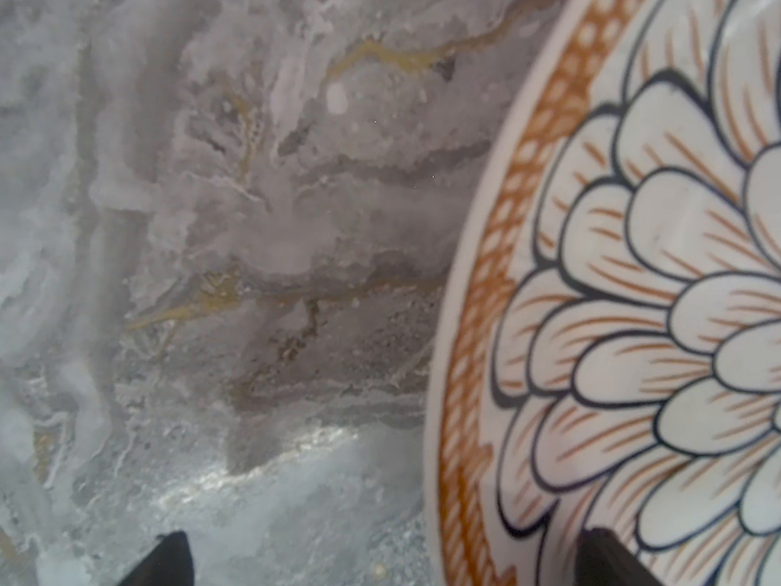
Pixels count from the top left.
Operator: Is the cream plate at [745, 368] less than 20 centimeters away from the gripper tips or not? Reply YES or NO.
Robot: YES
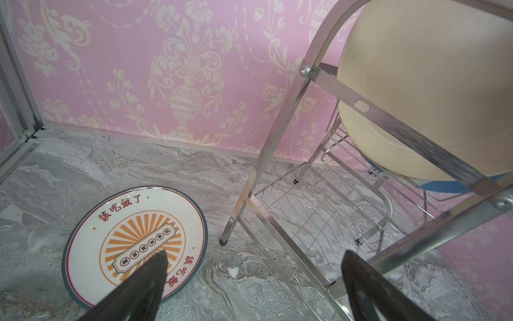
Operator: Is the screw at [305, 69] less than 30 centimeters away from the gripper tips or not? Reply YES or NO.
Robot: YES
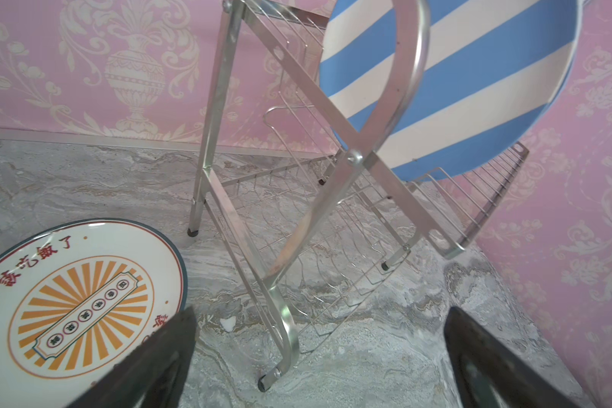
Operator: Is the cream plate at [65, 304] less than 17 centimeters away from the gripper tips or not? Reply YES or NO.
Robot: NO
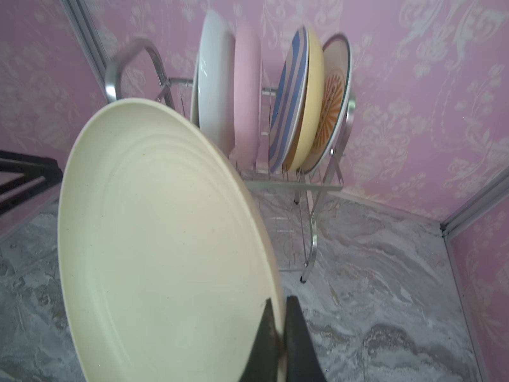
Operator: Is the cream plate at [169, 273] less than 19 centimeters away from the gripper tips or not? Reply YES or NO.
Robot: YES
